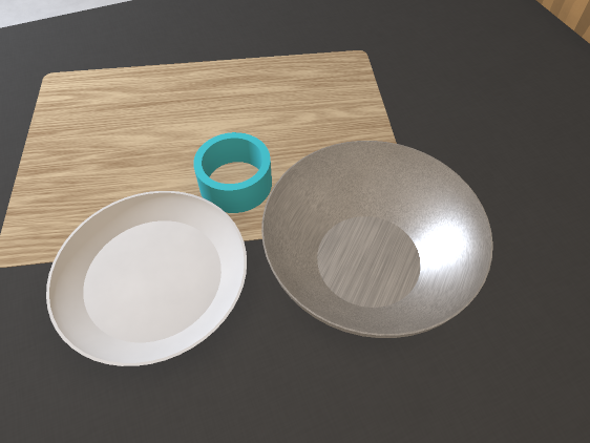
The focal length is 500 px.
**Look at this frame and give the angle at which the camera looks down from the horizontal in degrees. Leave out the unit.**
56

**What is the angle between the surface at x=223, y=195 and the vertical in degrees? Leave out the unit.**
0

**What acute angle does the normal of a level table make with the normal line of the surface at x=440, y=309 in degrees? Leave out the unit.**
50

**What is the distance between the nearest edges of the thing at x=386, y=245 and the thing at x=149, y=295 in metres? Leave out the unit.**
0.042

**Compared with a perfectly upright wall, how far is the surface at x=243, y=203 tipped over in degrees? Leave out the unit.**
0

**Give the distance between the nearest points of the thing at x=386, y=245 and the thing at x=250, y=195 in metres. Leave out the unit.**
0.042

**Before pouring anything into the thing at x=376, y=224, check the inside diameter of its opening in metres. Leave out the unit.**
0.242

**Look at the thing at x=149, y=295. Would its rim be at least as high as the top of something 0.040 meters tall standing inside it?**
nope

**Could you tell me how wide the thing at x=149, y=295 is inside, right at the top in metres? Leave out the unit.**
0.213

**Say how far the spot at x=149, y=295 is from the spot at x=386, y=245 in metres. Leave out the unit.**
0.283

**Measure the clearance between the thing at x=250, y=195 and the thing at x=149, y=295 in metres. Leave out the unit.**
0.005

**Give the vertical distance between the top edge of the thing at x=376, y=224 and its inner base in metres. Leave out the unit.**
0.075

